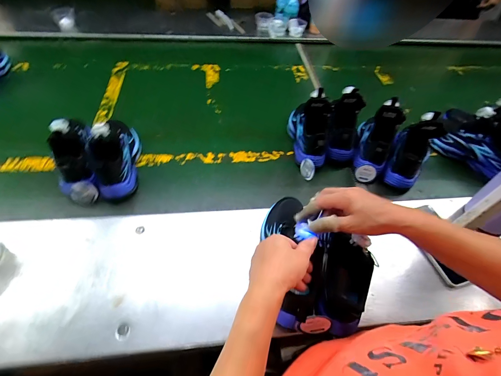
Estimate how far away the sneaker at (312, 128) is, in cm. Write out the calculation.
Opposite edges: (319, 87), (307, 181)
Actual span parallel to the image plane: about 22.8 cm
Span in pixels = sqrt((319 - 307)^2 + (181 - 87)^2) = 95 px
Focal length: about 270 px
Depth = focal length * actual span / span in pixels = 270 * 22.8 / 95 = 64.8 cm
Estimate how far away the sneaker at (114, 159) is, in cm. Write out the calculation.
Opposite edges: (114, 119), (114, 200)
Actual span parallel to the image plane: about 17.6 cm
Span in pixels = 200 - 119 = 81 px
Depth = focal length * actual span / span in pixels = 270 * 17.6 / 81 = 58.7 cm
